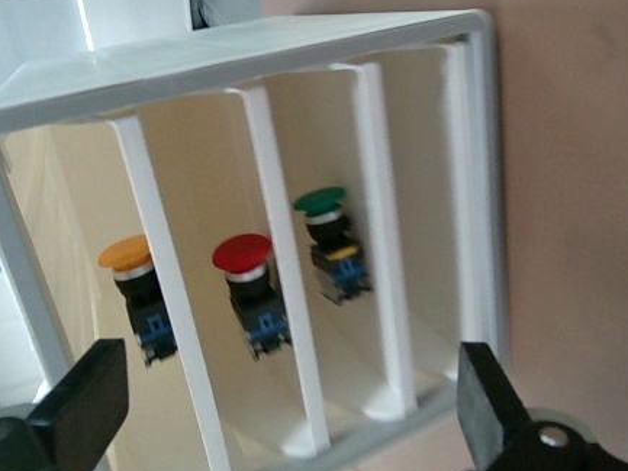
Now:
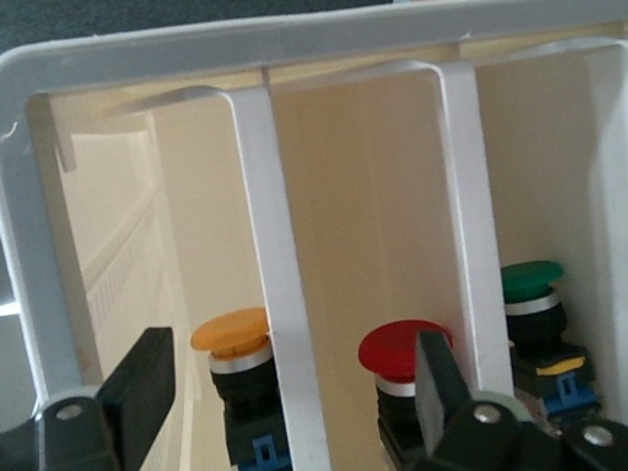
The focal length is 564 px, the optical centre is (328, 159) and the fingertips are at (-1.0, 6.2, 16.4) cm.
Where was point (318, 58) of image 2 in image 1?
[167, 95]
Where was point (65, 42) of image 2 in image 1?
[7, 105]
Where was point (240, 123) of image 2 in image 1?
[121, 138]
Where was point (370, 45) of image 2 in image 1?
[198, 86]
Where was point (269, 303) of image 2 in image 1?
[149, 239]
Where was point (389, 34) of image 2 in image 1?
[209, 79]
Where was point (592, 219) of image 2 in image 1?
[356, 164]
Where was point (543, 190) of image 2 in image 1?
[332, 142]
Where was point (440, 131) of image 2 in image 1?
[249, 127]
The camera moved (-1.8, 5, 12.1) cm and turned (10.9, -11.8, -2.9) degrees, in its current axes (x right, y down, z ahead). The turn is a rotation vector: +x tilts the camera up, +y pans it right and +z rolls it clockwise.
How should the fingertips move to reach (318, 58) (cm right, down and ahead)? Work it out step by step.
Same point in image 1: (167, 95)
Lens distortion: small
Without the rotation = (167, 95) rotated by (-10.9, 11.8, 2.9) degrees = (289, 198)
Shift in y = 198 - 58 = 140 px
Pixels from centre = 198 - 159 = 39 px
Depth = (focal length * move down - pixels from centre * move ahead) / shift = (564 * 5 - 39 * 12.1) / 140 = (2820 - 471.9) / 140 = 2348.1 / 140 = 16.8 cm
Right of the camera = (x - centre x) * depth / focal length = (318 - 328) * 16.8 / 564 = -0.3 cm
Down from the camera = (y - centre y) * depth / focal length = (58 - 159) * 16.8 / 564 = -3.0 cm
Offset = (right, down, depth) - fingertips = (-0.3, -3.0, 16.8) - (-1.0, 6.2, 16.4) = (0.7, -9.2, 0.4) cm
Between the fingers? no
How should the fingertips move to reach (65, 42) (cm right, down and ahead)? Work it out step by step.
Same point in image 1: (7, 105)
Lens distortion: small
Without the rotation = (7, 105) rotated by (-10.9, 11.8, 2.9) degrees = (147, 201)
Shift in y = 201 - 42 = 159 px
Pixels from centre = 201 - 159 = 42 px
Depth = (focal length * move down - pixels from centre * move ahead) / shift = (564 * 5 - 42 * 12.1) / 159 = (2820 - 508.2) / 159 = 2311.8 / 159 = 14.5 cm
Right of the camera = (x - centre x) * depth / focal length = (65 - 328) * 14.5 / 564 = -6.8 cm
Down from the camera = (y - centre y) * depth / focal length = (42 - 159) * 14.5 / 564 = -3.0 cm
Offset = (right, down, depth) - fingertips = (-6.8, -3.0, 14.5) - (-1.0, 6.2, 16.4) = (-5.8, -9.2, -1.9) cm
Between the fingers? no
